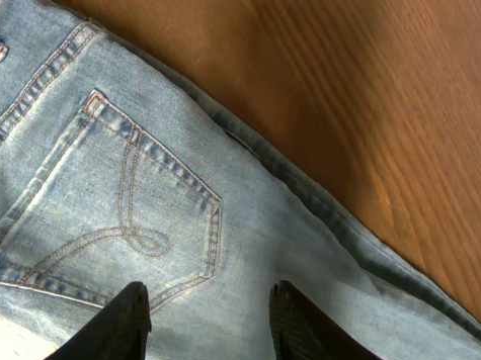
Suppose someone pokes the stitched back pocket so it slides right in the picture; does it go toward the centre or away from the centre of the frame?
toward the centre
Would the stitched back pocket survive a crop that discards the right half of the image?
yes
